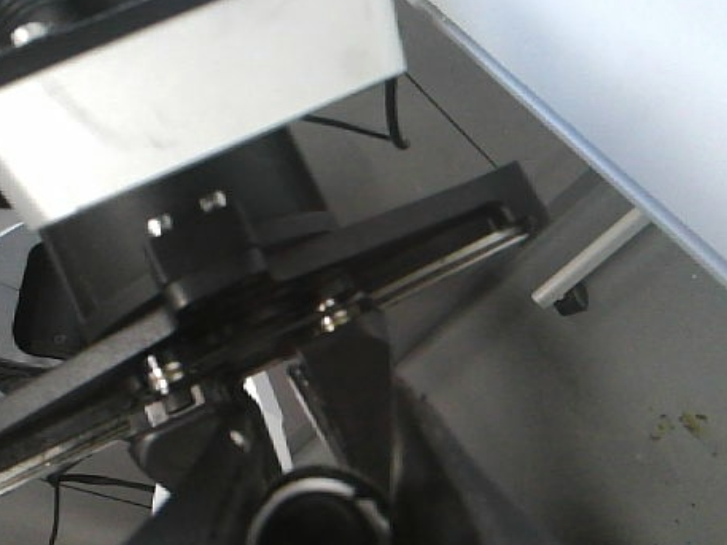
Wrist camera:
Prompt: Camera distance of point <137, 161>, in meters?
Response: 0.120 m.

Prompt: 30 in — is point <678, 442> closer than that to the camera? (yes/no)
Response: No.

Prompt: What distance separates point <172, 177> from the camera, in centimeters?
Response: 17.0 cm.

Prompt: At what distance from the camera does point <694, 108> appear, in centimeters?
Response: 43.6 cm.

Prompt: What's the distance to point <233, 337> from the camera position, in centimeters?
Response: 17.4 cm.

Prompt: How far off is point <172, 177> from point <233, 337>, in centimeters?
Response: 3.8 cm.

